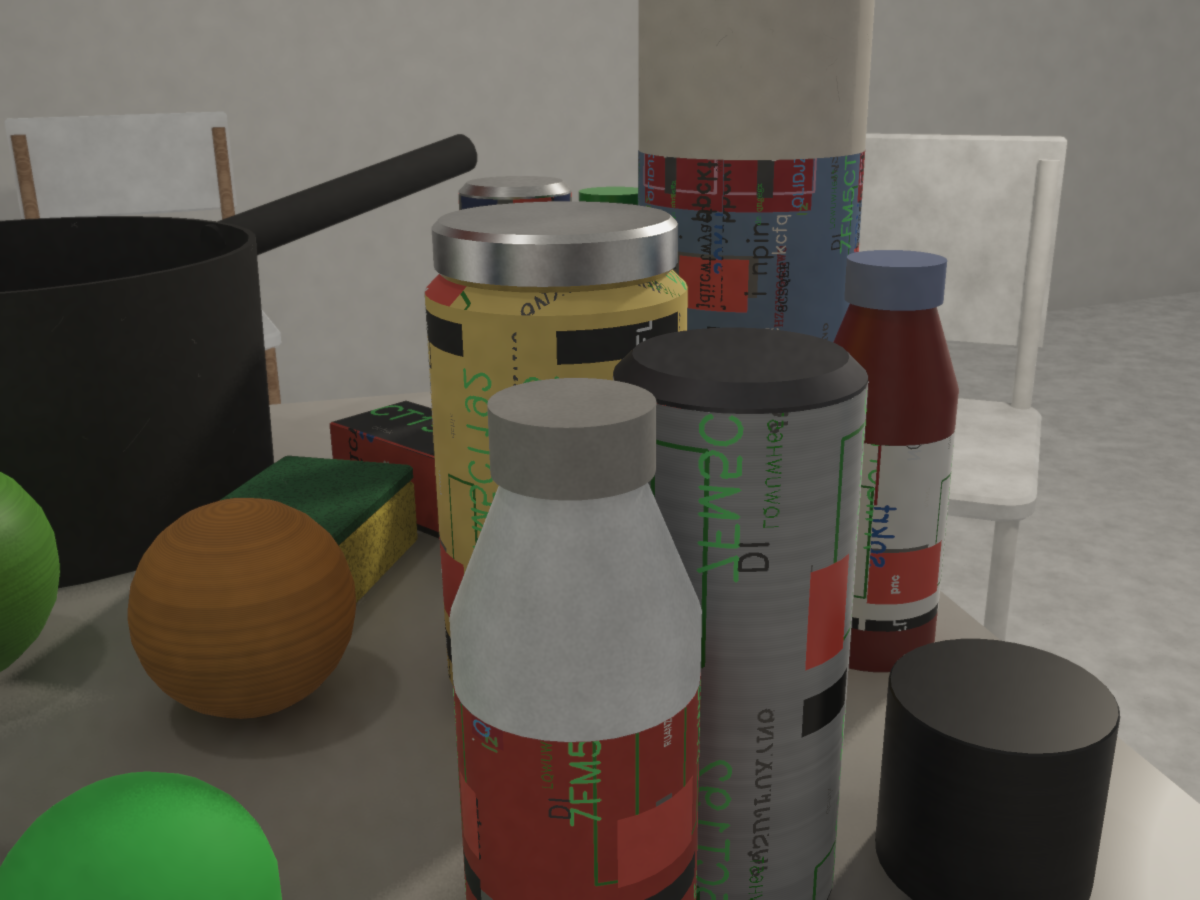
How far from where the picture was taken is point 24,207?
2.319 meters

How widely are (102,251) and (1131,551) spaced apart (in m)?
2.216

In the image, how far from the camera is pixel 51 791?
323 millimetres

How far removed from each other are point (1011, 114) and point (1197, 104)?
2.968 feet

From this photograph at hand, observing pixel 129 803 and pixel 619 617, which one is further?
pixel 129 803

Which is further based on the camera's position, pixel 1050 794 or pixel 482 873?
pixel 1050 794

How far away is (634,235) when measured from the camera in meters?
0.304

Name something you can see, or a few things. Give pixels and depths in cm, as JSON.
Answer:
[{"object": "ball", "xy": [241, 608], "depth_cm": 32.3}, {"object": "bottle", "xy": [900, 450], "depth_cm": 35.3}]

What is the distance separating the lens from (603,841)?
0.209 m

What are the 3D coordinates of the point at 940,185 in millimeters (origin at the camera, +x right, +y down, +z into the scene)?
(492, -382, 1674)

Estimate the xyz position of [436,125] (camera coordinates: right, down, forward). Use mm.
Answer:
(-454, -900, 3213)

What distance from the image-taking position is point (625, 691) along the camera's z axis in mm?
201

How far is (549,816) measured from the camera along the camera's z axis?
208 millimetres

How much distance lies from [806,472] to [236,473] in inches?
13.02

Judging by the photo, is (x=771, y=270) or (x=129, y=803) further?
(x=771, y=270)

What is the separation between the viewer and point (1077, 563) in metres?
2.286

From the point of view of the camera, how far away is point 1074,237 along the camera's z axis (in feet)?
14.151

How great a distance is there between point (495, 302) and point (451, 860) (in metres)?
0.144
